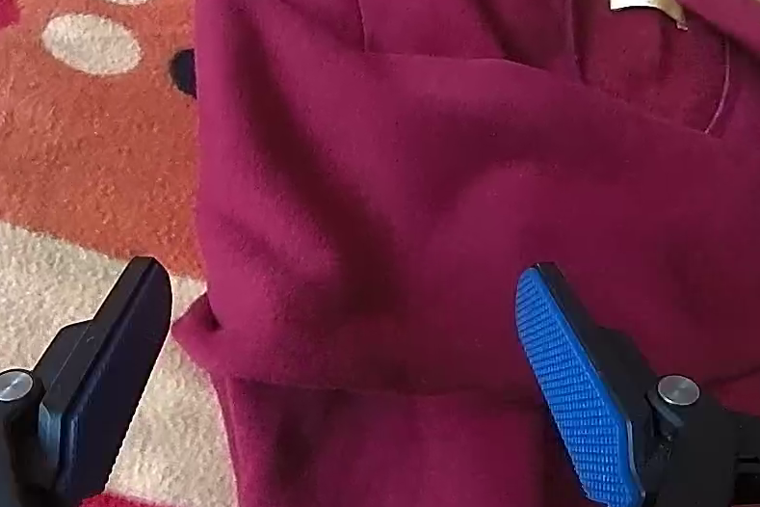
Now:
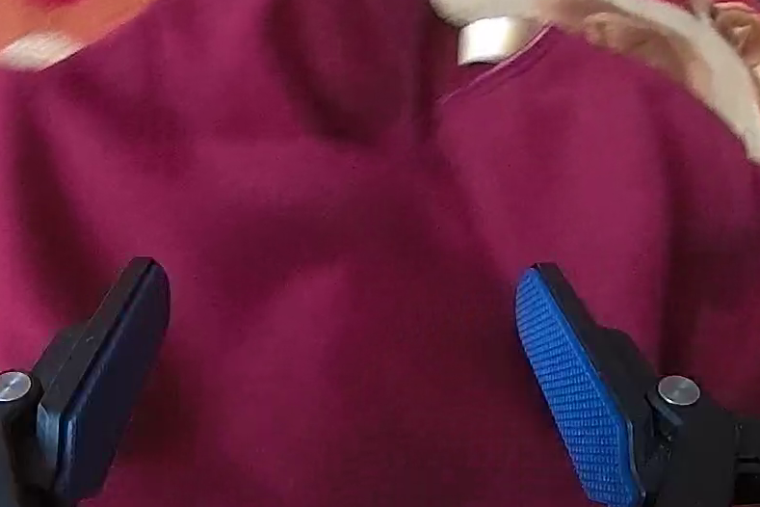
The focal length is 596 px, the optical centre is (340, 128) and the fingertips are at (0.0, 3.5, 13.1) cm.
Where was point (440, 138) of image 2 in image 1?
[596, 72]
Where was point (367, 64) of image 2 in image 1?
[536, 1]
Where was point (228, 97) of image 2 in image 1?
[426, 18]
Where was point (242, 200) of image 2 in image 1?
[438, 106]
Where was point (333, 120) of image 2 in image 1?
[512, 45]
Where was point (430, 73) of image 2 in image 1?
[583, 18]
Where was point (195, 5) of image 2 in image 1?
out of view
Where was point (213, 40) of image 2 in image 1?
out of view
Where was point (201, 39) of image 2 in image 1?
out of view
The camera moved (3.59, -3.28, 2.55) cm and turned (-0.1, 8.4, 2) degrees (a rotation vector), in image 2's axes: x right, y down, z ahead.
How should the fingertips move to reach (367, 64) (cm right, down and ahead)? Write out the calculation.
In image 1: (536, 1)
Lens distortion: too large to triangulate
Depth by eye ≈ 22.9 cm
Right of the camera = (x − centre x) × depth / focal length = (367 − 340) × 22.9 / 596 = 1.0 cm
Down from the camera = (y − centre y) × depth / focal length = (64 − 128) × 22.9 / 596 = -2.5 cm
Offset = (right, down, depth) − fingertips = (1.0, -2.5, 22.9) − (0.0, 3.5, 13.1) = (1.0, -6.0, 9.8) cm
Between the fingers? no
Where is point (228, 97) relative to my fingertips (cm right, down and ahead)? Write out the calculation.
In image 1: (426, 18)
Lens distortion: small
With the camera's turn undone = (426, 18) rotated by (0.1, -8.4, -2) degrees = (334, 17)
Parallax in x = 334 − 228 = 106 px
Pixels from centre = 334 − 340 = -6 px
Depth = (focal length × move right − pixels from centre × move ahead) / parallax = (596 × 3.59 − (-6) × 2.55) / 106 = (2139.64 − (-15.3)) / 106 = 2154.94 / 106 = 20.3 cm
Right of the camera = (x − centre x) × depth / focal length = (228 − 340) × 20.3 / 596 = -3.8 cm
Down from the camera = (y − centre y) × depth / focal length = (97 − 128) × 20.3 / 596 = -1.1 cm
Offset = (right, down, depth) − fingertips = (-3.8, -1.1, 20.3) − (0.0, 3.5, 13.1) = (-3.8, -4.6, 7.2) cm
Between the fingers? no
